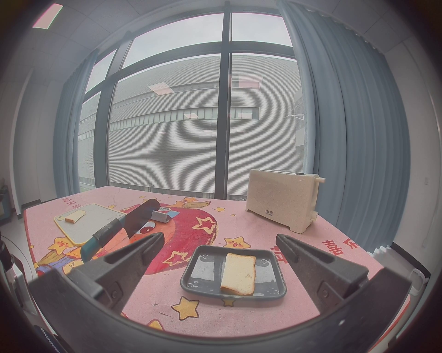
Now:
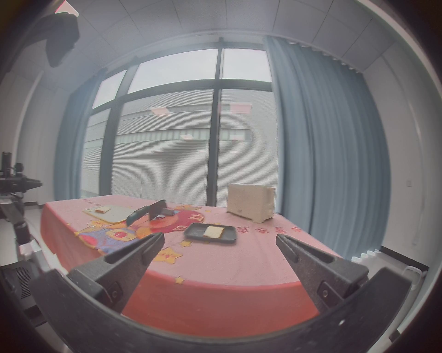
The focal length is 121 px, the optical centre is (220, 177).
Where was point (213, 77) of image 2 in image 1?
[221, 40]
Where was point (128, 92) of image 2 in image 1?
[122, 67]
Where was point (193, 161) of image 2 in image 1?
[199, 143]
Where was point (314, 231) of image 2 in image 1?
[341, 227]
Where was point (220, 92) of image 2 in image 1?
[230, 59]
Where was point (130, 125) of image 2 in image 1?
[125, 104]
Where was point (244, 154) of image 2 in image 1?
[263, 131]
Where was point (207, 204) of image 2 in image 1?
[216, 192]
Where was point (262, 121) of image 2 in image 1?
[285, 91]
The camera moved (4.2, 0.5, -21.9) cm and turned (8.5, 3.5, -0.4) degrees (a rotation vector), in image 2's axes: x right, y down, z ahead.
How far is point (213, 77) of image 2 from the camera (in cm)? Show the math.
Same point in image 1: (221, 40)
Lens distortion: too large to triangulate
Estimated depth ≈ 113.8 cm
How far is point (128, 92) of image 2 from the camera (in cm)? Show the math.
Same point in image 1: (122, 67)
Lens distortion: too large to triangulate
Estimated depth ≈ 126.5 cm
